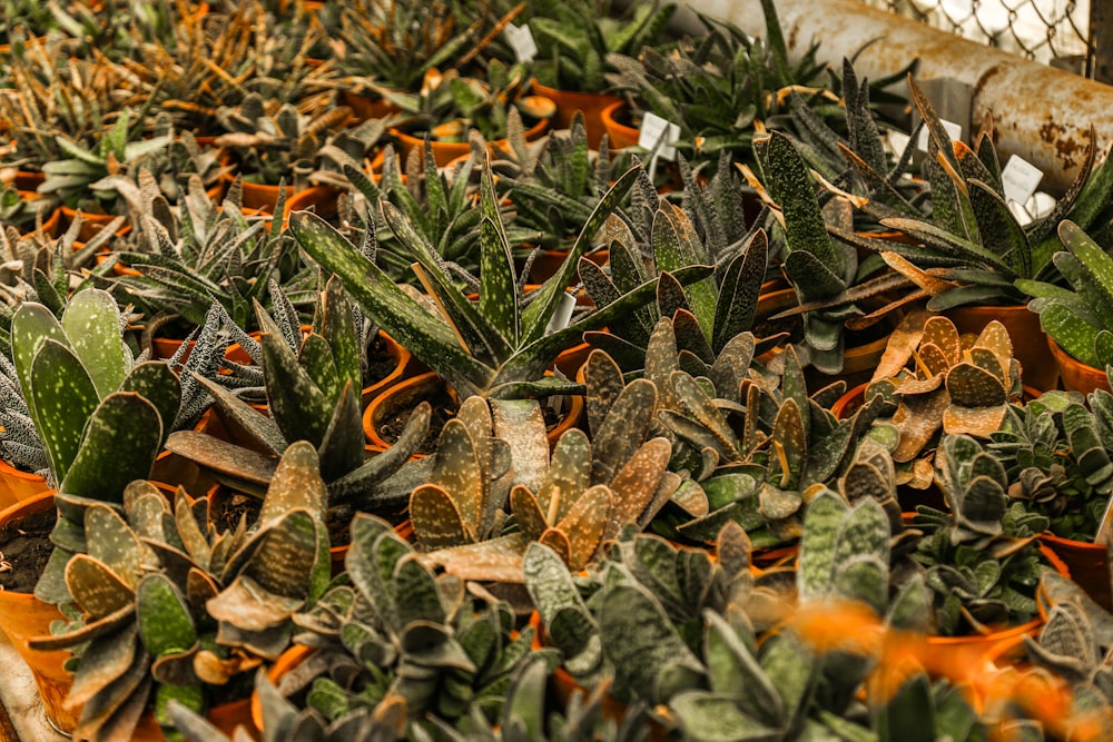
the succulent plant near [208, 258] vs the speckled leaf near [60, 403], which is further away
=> Looks like the succulent plant.
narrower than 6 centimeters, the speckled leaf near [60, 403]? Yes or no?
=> yes
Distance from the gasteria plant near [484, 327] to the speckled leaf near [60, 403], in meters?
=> Roughly 0.214 meters in a straight line.
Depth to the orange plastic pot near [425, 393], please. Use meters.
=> Close to 0.967 meters.
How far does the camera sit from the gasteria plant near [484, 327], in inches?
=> I'd estimate 34.7 inches.
